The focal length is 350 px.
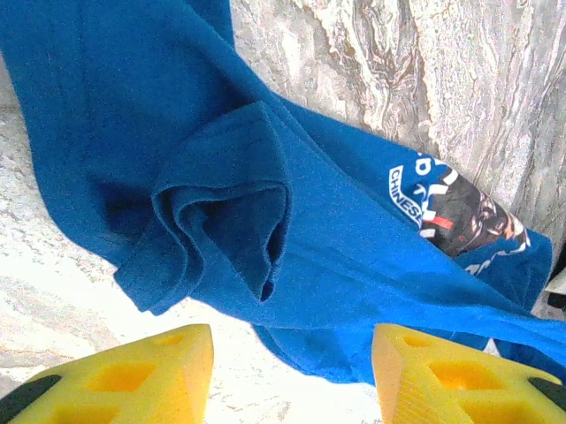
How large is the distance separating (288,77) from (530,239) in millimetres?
345

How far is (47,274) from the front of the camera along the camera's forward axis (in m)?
0.133

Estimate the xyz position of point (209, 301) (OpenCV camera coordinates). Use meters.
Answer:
(-0.036, 0.041, 0.161)

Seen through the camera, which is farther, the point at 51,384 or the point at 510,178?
the point at 510,178

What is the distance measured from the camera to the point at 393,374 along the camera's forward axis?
0.250ft

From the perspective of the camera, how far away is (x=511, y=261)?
0.372 m

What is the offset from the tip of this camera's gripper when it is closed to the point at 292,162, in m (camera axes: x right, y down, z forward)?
(0.001, -0.055, 0.045)

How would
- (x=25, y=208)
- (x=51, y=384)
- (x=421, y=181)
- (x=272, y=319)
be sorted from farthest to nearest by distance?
(x=421, y=181)
(x=272, y=319)
(x=25, y=208)
(x=51, y=384)

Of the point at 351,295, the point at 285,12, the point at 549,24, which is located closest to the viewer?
the point at 285,12

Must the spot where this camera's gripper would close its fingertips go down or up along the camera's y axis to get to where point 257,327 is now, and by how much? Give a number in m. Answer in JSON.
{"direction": "down", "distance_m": 0.034}

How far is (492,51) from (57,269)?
29.4cm

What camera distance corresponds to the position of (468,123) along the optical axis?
0.860ft

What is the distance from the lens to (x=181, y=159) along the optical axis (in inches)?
4.48

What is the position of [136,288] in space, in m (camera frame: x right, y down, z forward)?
(-0.054, 0.027, 0.123)

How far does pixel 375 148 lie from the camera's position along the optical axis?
20.7 cm

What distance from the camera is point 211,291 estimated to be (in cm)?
15.7

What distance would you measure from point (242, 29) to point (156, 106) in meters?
0.050

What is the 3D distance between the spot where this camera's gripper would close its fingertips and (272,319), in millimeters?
96

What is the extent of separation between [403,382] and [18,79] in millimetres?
129

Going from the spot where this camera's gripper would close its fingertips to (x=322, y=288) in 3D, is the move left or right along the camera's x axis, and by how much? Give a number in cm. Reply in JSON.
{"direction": "right", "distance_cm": 1.9}

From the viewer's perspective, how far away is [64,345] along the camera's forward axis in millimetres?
147

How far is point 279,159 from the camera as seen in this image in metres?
0.108

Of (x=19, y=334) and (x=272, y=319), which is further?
(x=272, y=319)

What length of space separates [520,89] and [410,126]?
141 millimetres

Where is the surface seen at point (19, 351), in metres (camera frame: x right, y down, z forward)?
(-0.107, 0.056, 0.138)

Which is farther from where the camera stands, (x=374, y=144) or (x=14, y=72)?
(x=374, y=144)

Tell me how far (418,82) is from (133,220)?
0.596 ft
